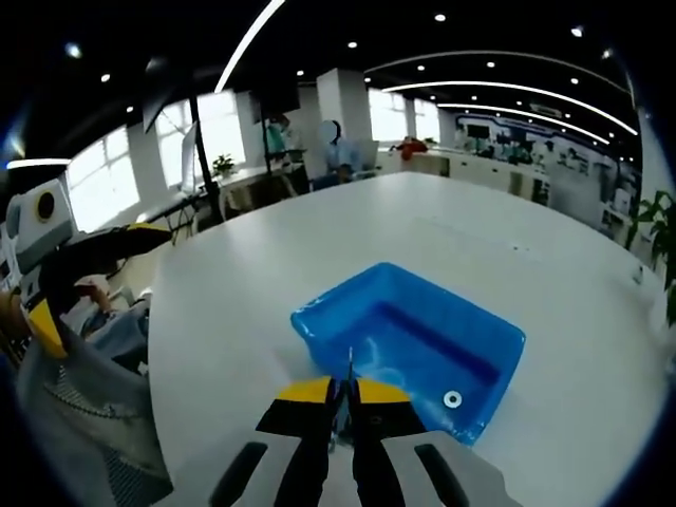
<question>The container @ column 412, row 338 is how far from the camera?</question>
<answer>That's 0.209 metres.</answer>
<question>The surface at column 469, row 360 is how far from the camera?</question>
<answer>That's 0.171 metres.</answer>
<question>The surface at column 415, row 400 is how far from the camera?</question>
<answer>That's 0.153 metres.</answer>
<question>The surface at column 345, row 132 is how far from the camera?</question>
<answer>That's 3.240 metres.</answer>
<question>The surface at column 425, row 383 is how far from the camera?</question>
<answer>That's 0.165 metres.</answer>
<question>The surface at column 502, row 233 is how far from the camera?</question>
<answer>That's 0.394 metres.</answer>
